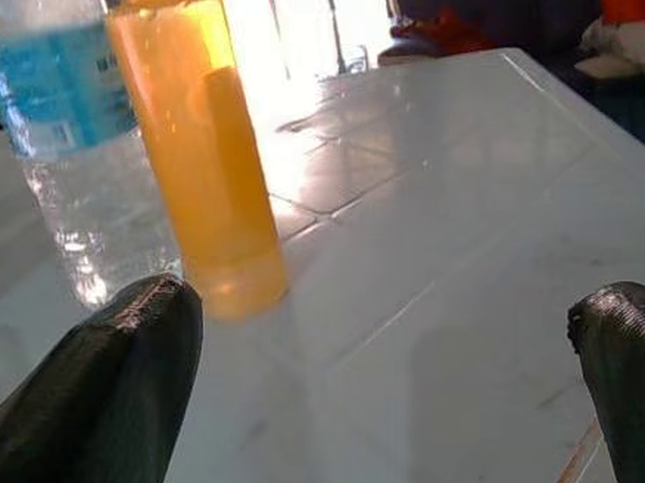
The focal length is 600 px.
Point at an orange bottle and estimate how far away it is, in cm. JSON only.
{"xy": [170, 36], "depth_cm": 24.2}
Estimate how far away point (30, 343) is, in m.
0.326
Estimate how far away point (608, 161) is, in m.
0.406
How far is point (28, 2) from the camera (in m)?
0.254
